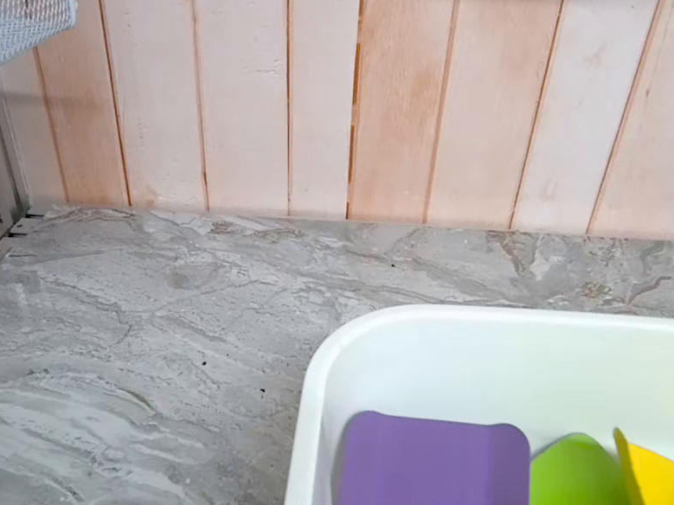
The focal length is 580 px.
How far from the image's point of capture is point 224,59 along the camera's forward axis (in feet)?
1.39

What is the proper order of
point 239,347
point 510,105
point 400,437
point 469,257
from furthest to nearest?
point 510,105 > point 469,257 > point 239,347 > point 400,437

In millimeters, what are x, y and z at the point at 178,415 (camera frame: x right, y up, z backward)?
(-77, -75, -275)

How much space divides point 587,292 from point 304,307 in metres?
0.18

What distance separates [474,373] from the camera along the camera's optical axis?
23.2cm

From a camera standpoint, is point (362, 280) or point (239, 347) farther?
point (362, 280)

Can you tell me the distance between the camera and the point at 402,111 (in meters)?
0.44

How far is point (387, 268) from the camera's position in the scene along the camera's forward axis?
389mm

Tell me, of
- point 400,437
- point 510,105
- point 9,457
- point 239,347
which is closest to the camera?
point 400,437

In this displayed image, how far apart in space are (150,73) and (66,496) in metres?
0.29

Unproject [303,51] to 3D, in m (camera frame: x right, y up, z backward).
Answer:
(-0.025, 0.130, -0.421)

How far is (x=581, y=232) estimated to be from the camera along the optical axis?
48.2 centimetres

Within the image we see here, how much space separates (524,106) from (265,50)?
0.627ft

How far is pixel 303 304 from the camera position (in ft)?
1.15

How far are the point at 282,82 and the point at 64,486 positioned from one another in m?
0.29

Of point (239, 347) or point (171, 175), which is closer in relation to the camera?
point (239, 347)

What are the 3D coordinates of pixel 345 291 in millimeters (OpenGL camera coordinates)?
(5, -25, -365)

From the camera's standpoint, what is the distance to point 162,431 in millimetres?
266

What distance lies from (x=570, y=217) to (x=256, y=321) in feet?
0.92

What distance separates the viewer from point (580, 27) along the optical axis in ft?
1.37

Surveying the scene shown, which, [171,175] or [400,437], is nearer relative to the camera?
[400,437]

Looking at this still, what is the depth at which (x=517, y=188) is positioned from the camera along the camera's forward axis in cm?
46.7
